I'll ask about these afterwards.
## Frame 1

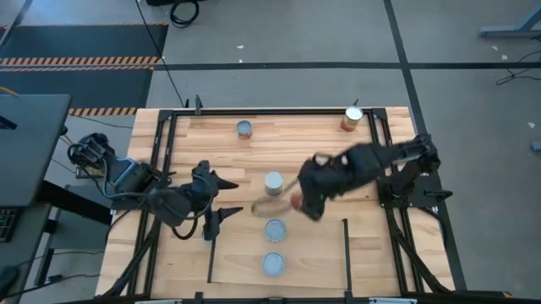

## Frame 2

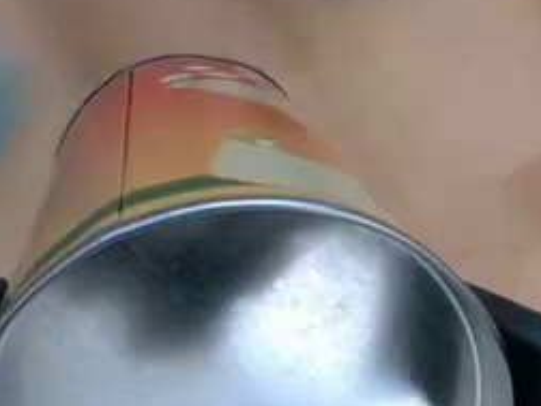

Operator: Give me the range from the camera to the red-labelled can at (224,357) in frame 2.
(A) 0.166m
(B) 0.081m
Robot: (B) 0.081m
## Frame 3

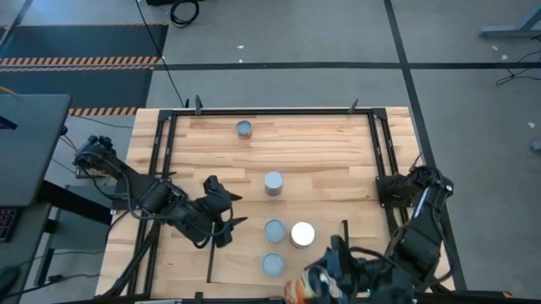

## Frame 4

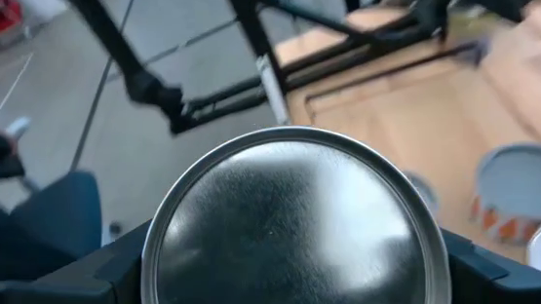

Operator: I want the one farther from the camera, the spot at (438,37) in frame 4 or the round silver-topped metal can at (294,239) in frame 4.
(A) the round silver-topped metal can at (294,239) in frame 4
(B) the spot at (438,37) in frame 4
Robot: (B) the spot at (438,37) in frame 4
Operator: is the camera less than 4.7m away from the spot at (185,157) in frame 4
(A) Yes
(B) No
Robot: (A) Yes
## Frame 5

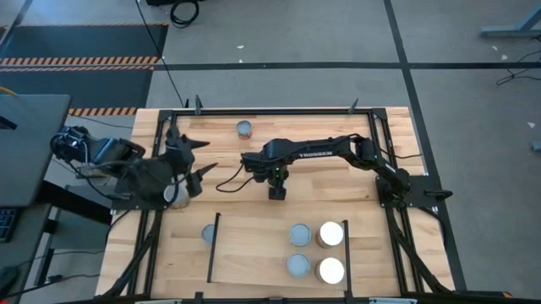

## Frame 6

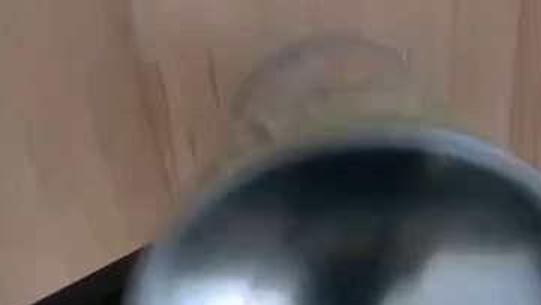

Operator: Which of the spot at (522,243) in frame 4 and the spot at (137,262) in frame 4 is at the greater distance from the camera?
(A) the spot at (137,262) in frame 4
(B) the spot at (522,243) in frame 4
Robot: (B) the spot at (522,243) in frame 4
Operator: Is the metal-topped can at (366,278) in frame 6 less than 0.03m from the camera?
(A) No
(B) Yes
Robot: (A) No
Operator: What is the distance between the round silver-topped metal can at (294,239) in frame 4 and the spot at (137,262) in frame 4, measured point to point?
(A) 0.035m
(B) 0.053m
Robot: (A) 0.035m
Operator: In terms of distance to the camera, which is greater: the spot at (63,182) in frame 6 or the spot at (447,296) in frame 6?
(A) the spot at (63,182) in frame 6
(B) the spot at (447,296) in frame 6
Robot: (A) the spot at (63,182) in frame 6
